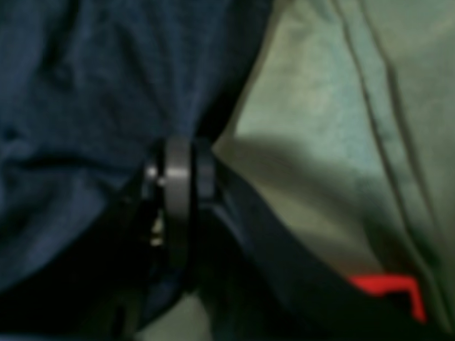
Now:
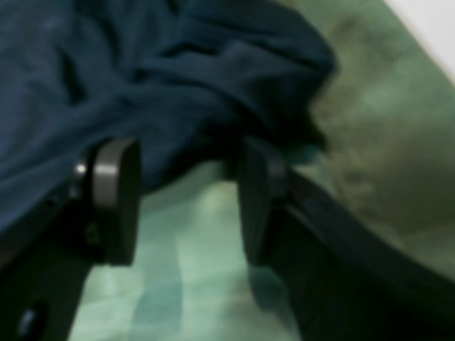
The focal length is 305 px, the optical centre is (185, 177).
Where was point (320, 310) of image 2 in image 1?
on the gripper
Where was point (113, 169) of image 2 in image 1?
moved
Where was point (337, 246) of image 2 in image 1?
on the gripper
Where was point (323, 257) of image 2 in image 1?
on the gripper
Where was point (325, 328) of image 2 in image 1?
on the gripper
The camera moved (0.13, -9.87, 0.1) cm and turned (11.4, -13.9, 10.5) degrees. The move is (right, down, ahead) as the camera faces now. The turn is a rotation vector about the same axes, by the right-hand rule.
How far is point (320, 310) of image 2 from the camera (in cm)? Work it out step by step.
Same point in image 1: it moves with the camera, so can't triangulate
Depth by eye ~ 7.0 cm
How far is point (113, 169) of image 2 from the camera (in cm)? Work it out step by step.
Same point in image 1: it moved, so can't triangulate
Depth by eye ~ 8.2 cm
